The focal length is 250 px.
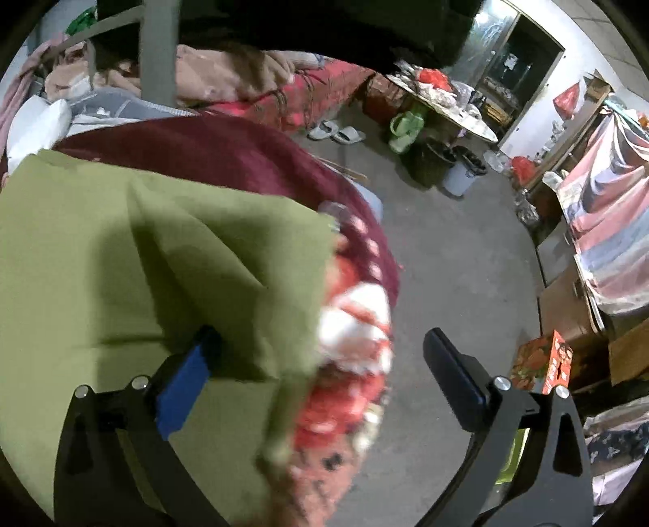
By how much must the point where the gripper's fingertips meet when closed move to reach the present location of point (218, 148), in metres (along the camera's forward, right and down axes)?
(0.009, -0.068, -0.110)

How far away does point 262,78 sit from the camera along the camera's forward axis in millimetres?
312

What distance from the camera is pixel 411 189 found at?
4.481 ft

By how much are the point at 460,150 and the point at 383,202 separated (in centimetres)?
74.3

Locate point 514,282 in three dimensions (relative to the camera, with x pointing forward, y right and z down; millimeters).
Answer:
(1247, 1211, 123)

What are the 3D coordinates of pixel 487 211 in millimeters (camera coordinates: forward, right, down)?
(1563, 1230, -384)

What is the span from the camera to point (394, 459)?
60.1cm

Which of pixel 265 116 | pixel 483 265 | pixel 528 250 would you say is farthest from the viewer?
pixel 528 250

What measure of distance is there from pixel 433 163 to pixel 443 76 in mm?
686

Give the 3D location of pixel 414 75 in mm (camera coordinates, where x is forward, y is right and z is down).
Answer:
(1251, 611, -1265)

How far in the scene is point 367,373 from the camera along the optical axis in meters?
0.130

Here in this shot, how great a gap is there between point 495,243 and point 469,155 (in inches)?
24.21

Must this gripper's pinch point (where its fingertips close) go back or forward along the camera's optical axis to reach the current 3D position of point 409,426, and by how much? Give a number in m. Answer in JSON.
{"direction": "forward", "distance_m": 0.550}

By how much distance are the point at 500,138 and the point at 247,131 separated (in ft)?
11.897

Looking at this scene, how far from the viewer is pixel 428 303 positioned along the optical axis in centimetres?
97.2

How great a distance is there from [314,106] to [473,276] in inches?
43.40

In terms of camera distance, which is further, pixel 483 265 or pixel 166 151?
pixel 483 265

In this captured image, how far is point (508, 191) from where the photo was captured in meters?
2.007

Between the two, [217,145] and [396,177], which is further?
[396,177]

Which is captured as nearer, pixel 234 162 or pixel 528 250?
pixel 234 162

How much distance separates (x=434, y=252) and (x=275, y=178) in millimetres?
1151

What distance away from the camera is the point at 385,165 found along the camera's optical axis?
4.649 feet

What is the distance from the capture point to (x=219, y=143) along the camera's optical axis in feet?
0.462

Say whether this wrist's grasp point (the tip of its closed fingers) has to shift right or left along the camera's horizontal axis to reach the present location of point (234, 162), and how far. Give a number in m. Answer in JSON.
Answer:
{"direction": "left", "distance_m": 0.054}

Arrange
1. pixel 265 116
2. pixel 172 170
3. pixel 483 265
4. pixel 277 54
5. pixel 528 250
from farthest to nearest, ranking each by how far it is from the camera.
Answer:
pixel 528 250 > pixel 483 265 > pixel 265 116 > pixel 277 54 > pixel 172 170

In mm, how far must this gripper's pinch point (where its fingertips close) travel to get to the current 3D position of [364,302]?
28

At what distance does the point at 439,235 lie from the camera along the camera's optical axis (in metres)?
1.225
